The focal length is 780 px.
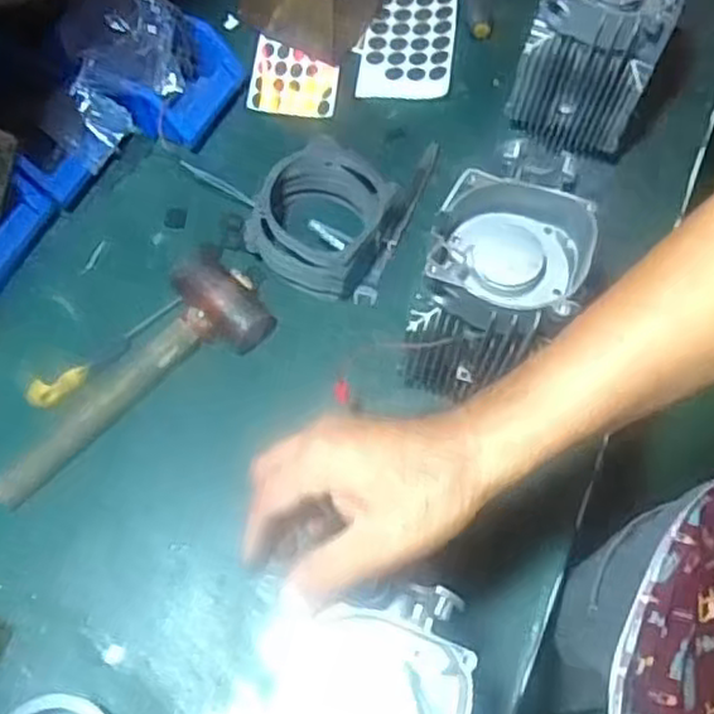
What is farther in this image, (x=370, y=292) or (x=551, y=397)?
(x=370, y=292)

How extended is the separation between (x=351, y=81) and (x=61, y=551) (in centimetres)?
57.8

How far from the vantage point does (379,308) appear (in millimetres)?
766

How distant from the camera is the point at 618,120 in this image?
0.769 m

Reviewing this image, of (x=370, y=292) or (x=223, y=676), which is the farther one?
(x=370, y=292)

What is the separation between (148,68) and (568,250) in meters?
0.471

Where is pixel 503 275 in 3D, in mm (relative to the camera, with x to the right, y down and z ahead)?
(109, -60, 577)

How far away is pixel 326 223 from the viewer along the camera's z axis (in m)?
0.763

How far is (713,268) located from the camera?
1.233 ft

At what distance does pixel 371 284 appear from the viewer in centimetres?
77.6

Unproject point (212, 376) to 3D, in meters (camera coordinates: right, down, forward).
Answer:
(-0.135, 0.018, 0.736)

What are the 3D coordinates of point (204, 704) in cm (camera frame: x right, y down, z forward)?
(-11.9, 27.1, 63.3)

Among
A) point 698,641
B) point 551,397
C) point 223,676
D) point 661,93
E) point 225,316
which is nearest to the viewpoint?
point 698,641

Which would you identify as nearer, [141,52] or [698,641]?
[698,641]

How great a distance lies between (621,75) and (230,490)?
533mm

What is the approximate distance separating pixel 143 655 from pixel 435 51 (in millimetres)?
701

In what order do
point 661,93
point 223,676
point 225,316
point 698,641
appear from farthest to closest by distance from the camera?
point 661,93 > point 225,316 > point 223,676 > point 698,641

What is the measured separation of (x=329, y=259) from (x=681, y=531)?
379 millimetres

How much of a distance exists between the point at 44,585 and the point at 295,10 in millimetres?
619

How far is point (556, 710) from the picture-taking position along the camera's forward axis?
3.570 ft

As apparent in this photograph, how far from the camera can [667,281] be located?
0.385m

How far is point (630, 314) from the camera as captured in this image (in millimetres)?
389

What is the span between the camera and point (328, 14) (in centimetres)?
82.2
